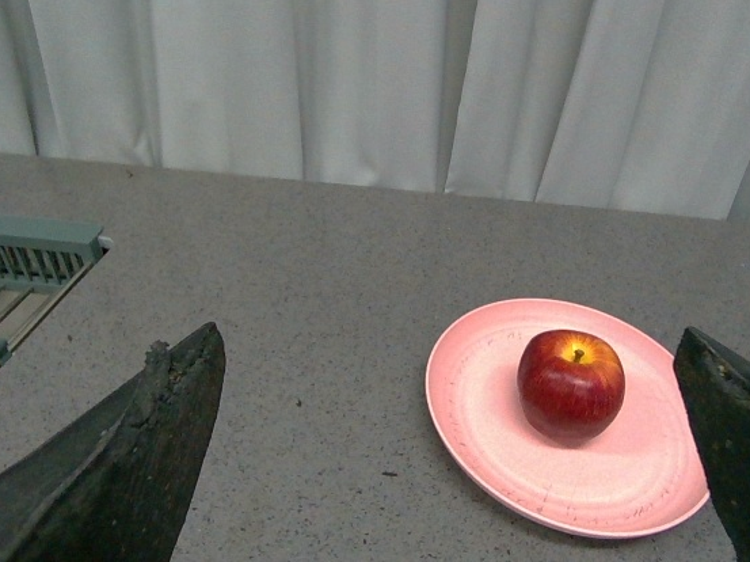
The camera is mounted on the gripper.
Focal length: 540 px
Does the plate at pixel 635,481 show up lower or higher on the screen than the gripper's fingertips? lower
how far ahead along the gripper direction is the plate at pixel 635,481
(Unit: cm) 17.6 centimetres
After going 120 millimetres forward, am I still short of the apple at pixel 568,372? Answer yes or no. yes
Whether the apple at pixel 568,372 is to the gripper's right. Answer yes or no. yes
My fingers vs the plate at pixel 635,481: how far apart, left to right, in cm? 16.7 centimetres to the right
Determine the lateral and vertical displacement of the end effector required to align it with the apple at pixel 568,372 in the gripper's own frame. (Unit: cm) 11.4 centimetres to the right; 20.6 centimetres down
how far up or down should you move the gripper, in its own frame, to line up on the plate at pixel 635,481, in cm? 28.2 centimetres down
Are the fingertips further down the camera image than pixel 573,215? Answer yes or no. yes
